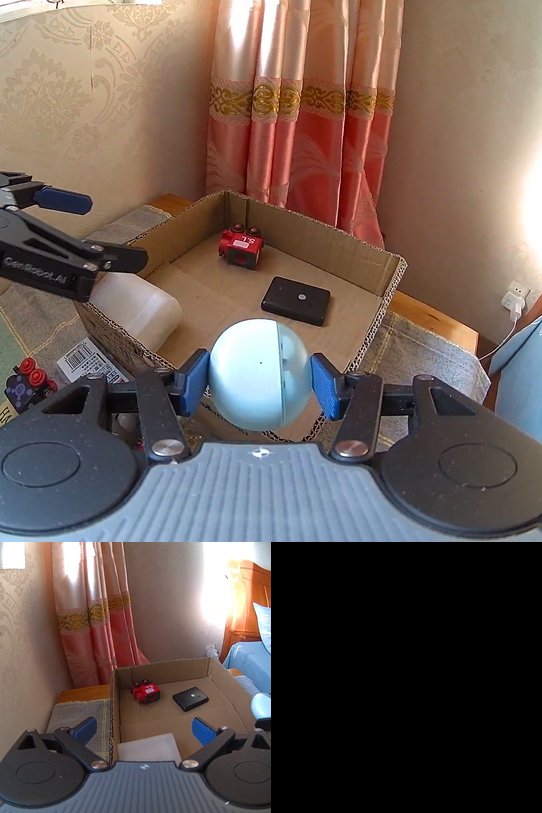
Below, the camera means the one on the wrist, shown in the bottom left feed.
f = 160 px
What depth would a depth sensor at the camera report for the white jar near x=148, y=747 in centimetres?
approx. 20.0cm
How far is the cardboard box near x=227, y=675 from where the picture was taken in centimetres?
approx. 30.0cm
Give me the depth of point x=234, y=658. Give it in centimetres.
approx. 87.4cm
Of the two, point x=43, y=748 and point x=261, y=720, which one is farther back?
point x=261, y=720
Q: distance between the white jar near x=148, y=747 and the cardboard box near x=227, y=675 in centimetres?
approx. 23.3cm
Between point x=181, y=584 and point x=212, y=628, how much farther out is the latter in centimetres?
approx. 18.3cm
From this vantage point, how far off is point x=48, y=714 in centimetres?
approx. 34.1cm
